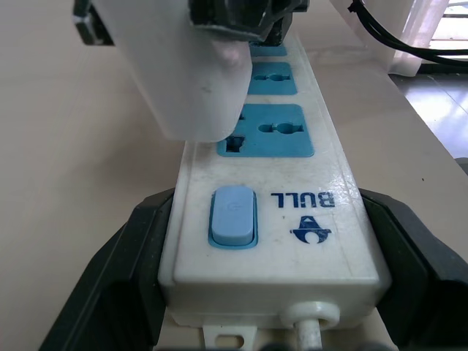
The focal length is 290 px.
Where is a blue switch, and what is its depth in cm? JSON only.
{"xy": [232, 224], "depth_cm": 7.4}
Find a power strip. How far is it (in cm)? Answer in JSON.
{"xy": [314, 265], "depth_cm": 7.1}
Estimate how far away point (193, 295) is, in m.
0.072
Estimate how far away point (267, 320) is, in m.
0.084
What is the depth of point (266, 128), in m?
0.112
